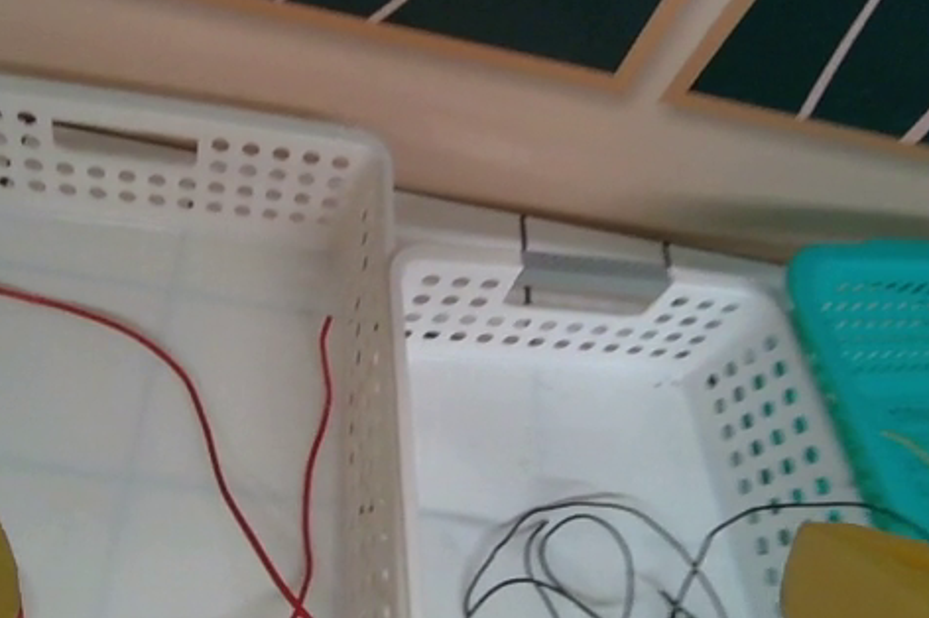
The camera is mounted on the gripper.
The lateral correction needed for the white basket @ (219, 227) is to the left.
Counting only the direction the gripper points, the white basket @ (219, 227) is ahead of the jaw tips by 32 cm.
